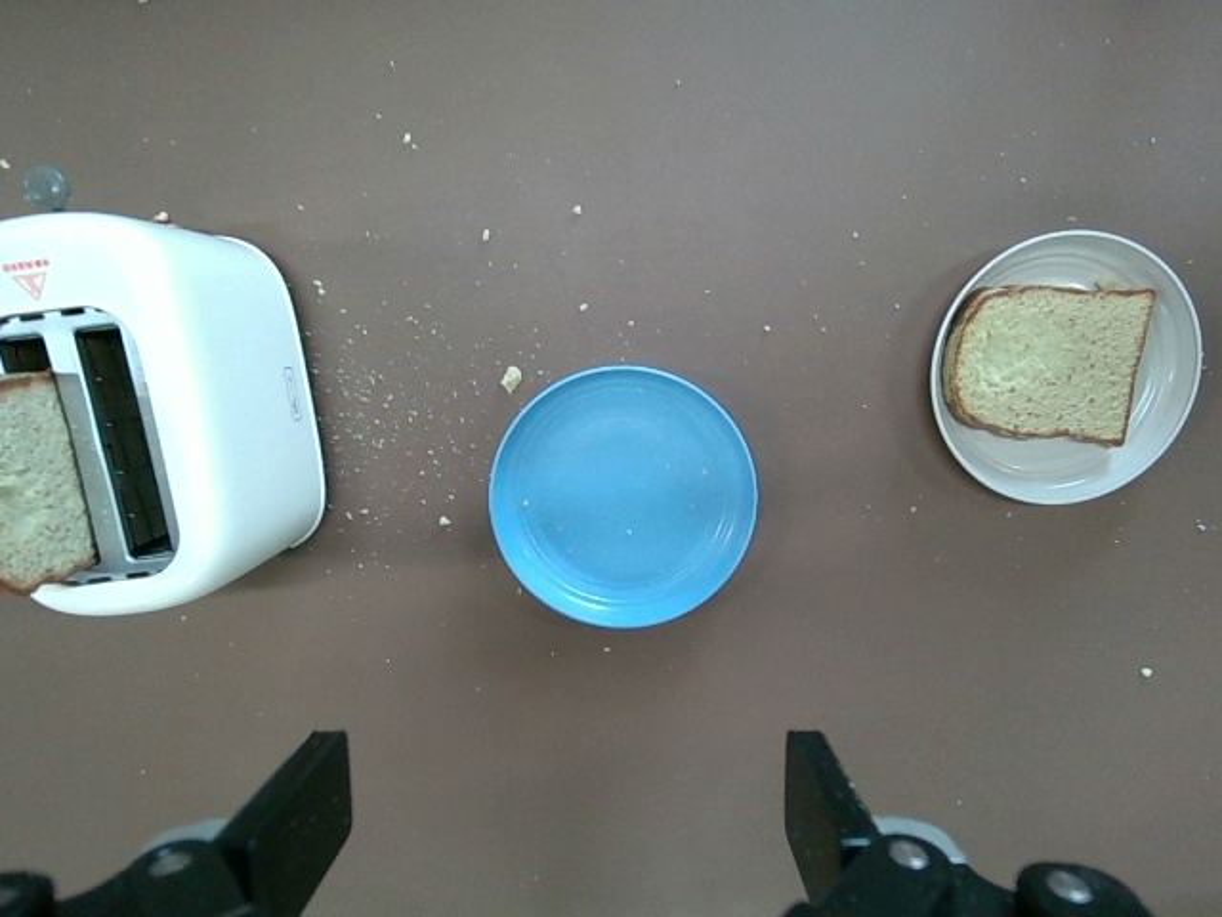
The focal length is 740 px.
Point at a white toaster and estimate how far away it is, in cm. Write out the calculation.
Location: (163, 325)
Endpoints: (133, 220), (188, 600)
Apparent span = sqrt((188 - 133)^2 + (600 - 220)^2) = 384 px
Actual span ≈ 21.0 cm
Depth = focal length * actual span / apparent span = 740 * 21.0 / 384 = 40.5 cm
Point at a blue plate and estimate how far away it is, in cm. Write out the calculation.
Location: (621, 491)
Endpoints: (491, 497), (757, 497)
Apparent span = 757 - 491 = 266 px
Actual span ≈ 19.7 cm
Depth = focal length * actual span / apparent span = 740 * 19.7 / 266 = 54.8 cm
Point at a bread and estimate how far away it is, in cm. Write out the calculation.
Location: (1041, 362)
Endpoints: (946, 351), (1136, 367)
Apparent span = sqrt((1136 - 946)^2 + (367 - 351)^2) = 191 px
Actual span ≈ 14.0 cm
Depth = focal length * actual span / apparent span = 740 * 14.0 / 191 = 54.2 cm
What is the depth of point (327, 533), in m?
0.576
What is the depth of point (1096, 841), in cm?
62.5
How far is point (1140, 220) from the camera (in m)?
0.540
